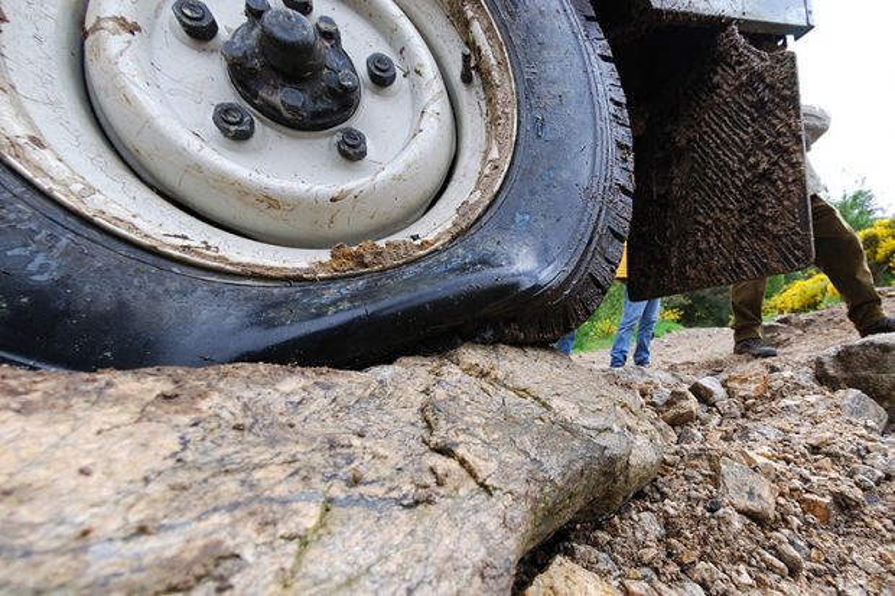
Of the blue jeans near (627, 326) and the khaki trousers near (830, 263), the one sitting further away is the blue jeans.
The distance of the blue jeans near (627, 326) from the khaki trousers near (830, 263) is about 1.575 m.
